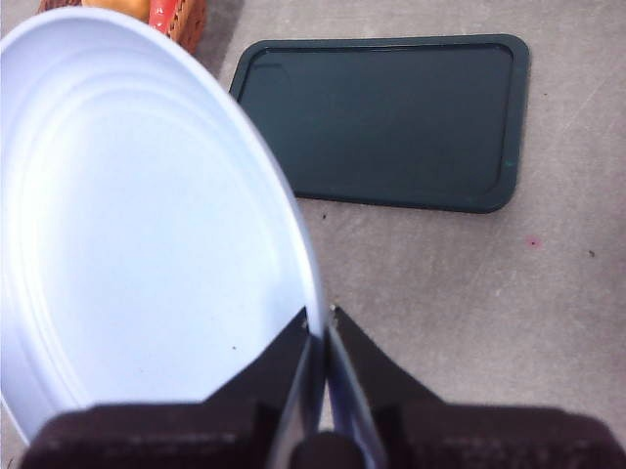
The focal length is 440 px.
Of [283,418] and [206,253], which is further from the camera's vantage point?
[206,253]

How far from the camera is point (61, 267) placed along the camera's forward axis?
8.00 inches

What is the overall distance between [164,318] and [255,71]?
0.325 meters

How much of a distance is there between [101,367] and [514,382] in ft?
0.801

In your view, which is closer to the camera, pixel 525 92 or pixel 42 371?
pixel 42 371

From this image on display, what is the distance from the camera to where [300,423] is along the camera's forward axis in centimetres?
10.2

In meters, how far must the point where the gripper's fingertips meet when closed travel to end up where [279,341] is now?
0.022

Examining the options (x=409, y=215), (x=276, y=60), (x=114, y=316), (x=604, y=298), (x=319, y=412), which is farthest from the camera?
(x=276, y=60)

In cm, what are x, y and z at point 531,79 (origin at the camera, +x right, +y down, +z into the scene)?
(17.2, -12.5, 36.1)

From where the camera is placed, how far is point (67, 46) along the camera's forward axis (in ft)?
0.524

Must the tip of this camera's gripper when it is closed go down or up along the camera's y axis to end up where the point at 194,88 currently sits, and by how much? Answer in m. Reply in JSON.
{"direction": "up", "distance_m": 0.079}

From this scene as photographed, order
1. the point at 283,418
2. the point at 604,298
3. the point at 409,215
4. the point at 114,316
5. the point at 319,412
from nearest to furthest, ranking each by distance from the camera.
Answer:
the point at 283,418, the point at 319,412, the point at 114,316, the point at 604,298, the point at 409,215

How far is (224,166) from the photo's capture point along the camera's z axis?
6.15 inches

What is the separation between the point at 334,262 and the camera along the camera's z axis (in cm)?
35.0

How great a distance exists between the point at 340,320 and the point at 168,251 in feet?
0.298

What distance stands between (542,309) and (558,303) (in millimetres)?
11

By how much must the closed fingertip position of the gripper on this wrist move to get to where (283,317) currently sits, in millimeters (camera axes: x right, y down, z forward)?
(-14, 0, 30)

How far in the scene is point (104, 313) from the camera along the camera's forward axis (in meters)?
0.198

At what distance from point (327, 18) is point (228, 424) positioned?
18.11 inches

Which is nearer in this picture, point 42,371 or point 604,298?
point 42,371

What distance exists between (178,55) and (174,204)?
0.059m

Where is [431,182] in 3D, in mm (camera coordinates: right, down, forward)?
(88, -40, 349)

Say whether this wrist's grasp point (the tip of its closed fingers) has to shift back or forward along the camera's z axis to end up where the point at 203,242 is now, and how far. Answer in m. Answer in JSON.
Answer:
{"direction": "forward", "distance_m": 0.045}

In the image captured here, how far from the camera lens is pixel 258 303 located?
16.1 cm

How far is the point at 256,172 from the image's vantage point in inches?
5.87

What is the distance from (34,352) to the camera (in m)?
0.209

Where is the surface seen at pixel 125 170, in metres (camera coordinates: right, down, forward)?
(-0.078, -0.025, 0.178)
